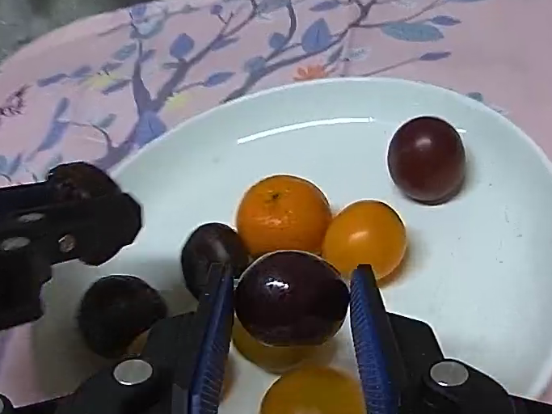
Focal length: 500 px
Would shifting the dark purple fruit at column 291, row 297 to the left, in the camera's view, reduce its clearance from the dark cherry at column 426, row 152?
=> no
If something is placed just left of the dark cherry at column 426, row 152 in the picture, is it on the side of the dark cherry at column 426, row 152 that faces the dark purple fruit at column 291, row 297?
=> yes
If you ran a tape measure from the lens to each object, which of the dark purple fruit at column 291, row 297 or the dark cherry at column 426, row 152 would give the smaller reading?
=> the dark purple fruit
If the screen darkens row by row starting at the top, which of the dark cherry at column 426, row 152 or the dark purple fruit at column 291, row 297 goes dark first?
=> the dark cherry
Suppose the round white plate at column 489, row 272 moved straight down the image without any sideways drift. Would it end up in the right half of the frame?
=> yes
